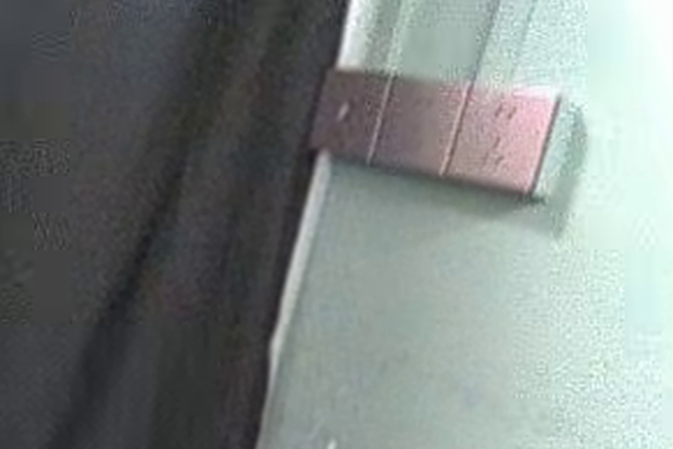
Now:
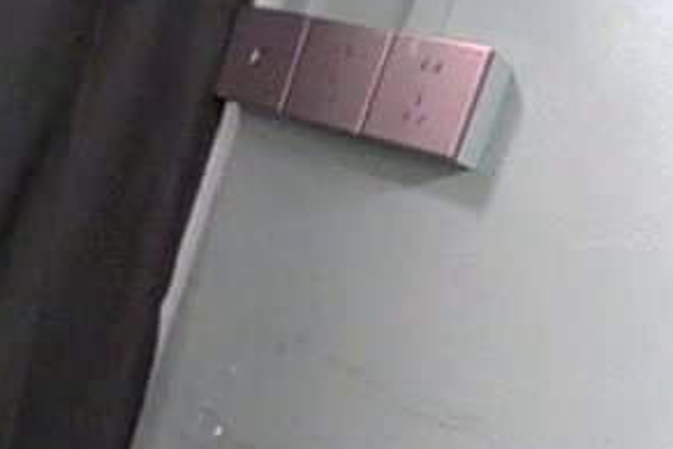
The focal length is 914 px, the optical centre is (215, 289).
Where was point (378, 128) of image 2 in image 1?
[460, 169]
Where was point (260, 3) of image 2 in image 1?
[343, 67]
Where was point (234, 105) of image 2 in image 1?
[326, 155]
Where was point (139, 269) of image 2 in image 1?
[251, 306]
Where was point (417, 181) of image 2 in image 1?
[497, 214]
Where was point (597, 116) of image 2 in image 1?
[658, 146]
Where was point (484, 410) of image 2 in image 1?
[576, 411]
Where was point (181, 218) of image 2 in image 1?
[285, 259]
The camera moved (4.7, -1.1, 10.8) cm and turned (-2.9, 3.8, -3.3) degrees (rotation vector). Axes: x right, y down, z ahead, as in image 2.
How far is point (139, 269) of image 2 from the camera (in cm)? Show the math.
Same point in image 1: (251, 306)
Lens distortion: small
With the camera's turn undone = (251, 306) rotated by (2.9, -3.8, 3.3) degrees = (191, 260)
Parallax in x = 191 - 139 = 52 px
Pixels from centre = 191 - 215 = -24 px
Depth = (focal length · move right - pixels from centre · move ahead) / parallax = (914 · 4.7 - (-24) · 10.8) / 52 = (4295.8 - (-259.2)) / 52 = 4555 / 52 = 87.6 cm
